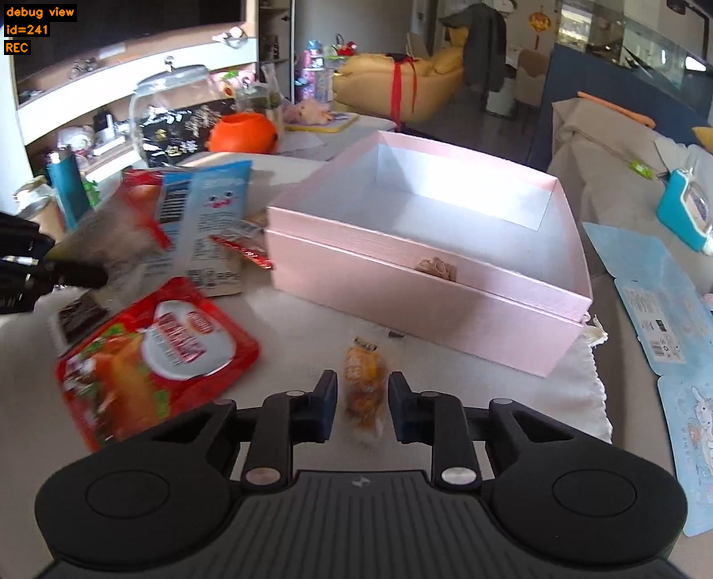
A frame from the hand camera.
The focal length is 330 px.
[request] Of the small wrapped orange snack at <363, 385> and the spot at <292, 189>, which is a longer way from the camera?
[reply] Probably the spot at <292, 189>.
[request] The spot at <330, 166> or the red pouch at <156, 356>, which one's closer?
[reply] Should be the red pouch at <156, 356>.
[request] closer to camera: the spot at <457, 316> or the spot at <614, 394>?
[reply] I'd say the spot at <457, 316>.
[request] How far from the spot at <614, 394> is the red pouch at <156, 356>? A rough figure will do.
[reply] My estimate is 46 centimetres.
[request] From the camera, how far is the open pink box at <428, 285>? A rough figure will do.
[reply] Approximately 19 centimetres.
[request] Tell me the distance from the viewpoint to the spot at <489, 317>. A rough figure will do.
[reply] Somewhere near 18 centimetres.
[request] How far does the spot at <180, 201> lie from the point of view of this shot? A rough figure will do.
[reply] 25 centimetres.
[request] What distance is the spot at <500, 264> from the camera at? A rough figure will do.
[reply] 27 centimetres or so.
